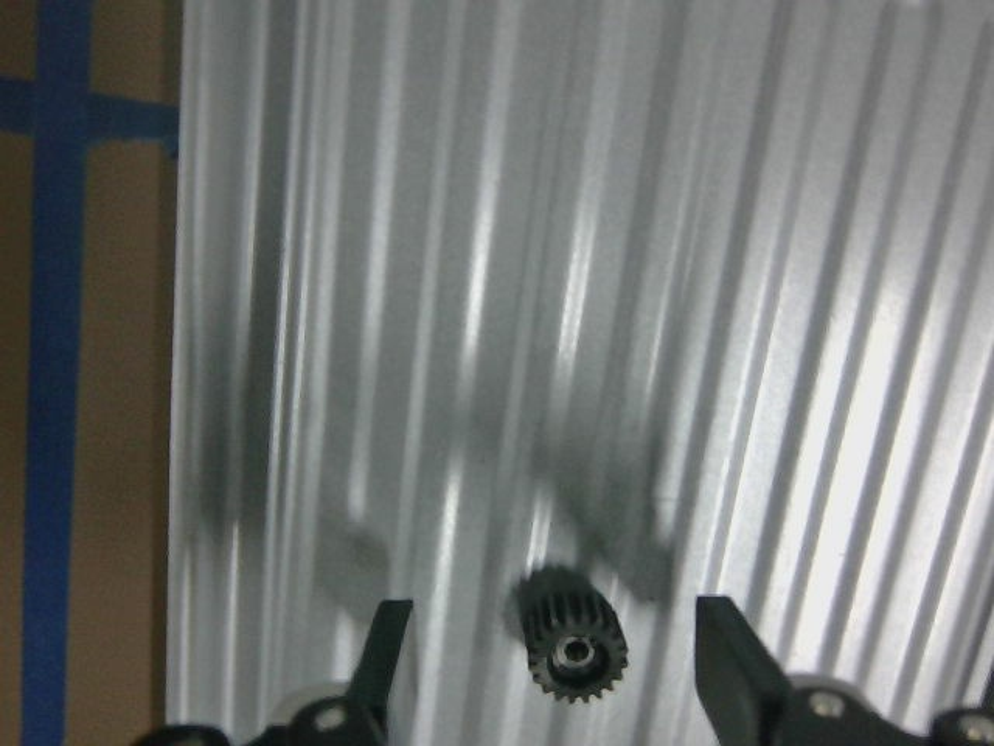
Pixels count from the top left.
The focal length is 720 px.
> Which way and how far, horizontally and vertically, to line the fingers up with the ribbed metal tray at (466, 313)?
Left by 1.9cm, up by 7.1cm
> Sideways distance, fingertips to the bearing gear at (573, 653)?
Right by 0.4cm
